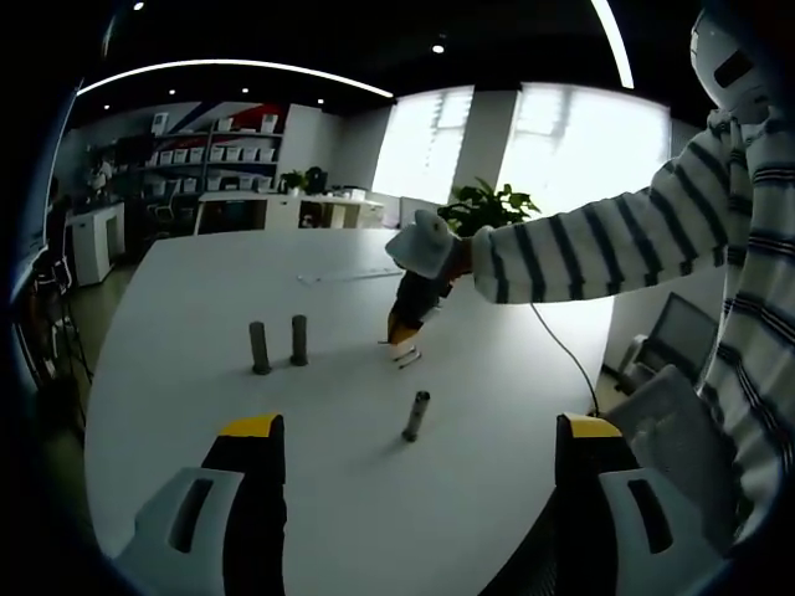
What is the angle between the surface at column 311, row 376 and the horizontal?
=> about 0°
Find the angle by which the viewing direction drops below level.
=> about 23°
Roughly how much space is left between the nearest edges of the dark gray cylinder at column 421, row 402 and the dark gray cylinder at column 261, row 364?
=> about 17.6 centimeters
